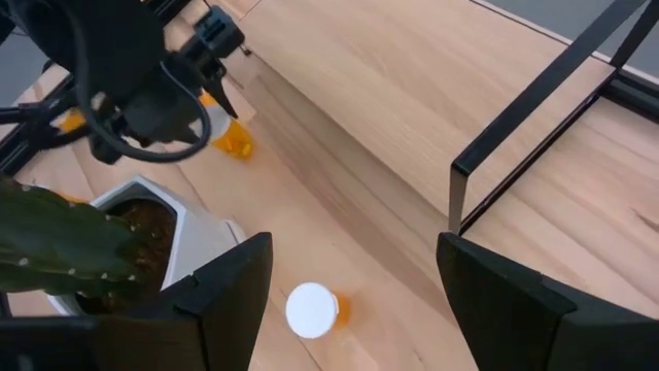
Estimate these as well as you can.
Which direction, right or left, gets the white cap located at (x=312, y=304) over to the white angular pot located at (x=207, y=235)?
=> left
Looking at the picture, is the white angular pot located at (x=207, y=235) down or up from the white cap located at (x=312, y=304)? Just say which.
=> up
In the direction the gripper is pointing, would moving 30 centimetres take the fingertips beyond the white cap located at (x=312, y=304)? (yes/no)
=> Yes
